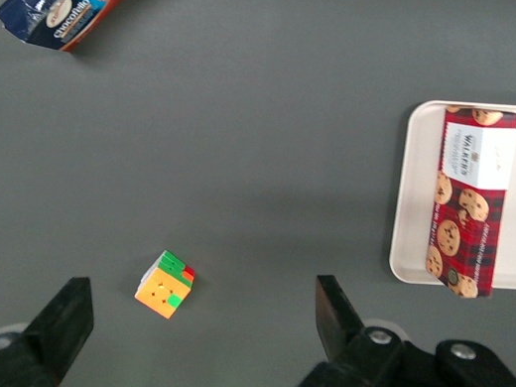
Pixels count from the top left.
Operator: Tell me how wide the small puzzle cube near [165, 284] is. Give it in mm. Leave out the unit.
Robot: 63
